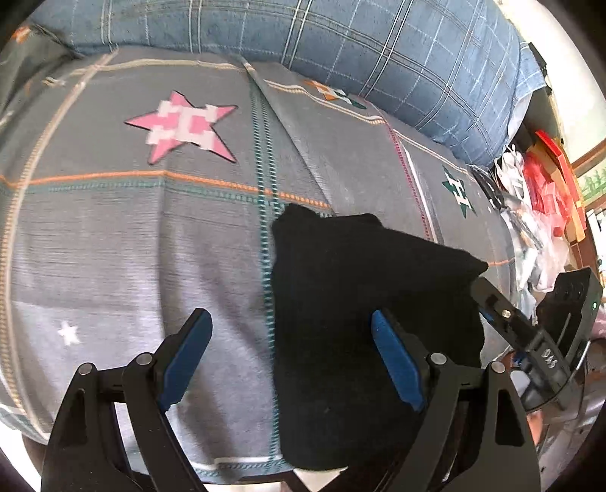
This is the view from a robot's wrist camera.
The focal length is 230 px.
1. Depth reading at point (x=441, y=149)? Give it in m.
Roughly 0.382 metres from the viewpoint.
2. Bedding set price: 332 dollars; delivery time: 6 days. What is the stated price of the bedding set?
332 dollars
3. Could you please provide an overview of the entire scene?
A black cloth item rests on a grey cover patterned with stars and coloured stitching, with a blue denim-style section along the top. Black gripper jaws with blue pads reach in from the bottom of the view. Assorted items, including something bright red and some pale plastic-like material, are cluttered at the right side.
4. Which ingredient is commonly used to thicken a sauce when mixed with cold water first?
Cornstarch
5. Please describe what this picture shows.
The picture shows a black gripper with blue pads positioned over a piece of black fabric that lies on a grey bedspread decorated with stars and stitched lines.
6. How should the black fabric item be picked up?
Pinch a fold and lift gently.
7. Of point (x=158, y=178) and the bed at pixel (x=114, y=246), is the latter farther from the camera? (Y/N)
N
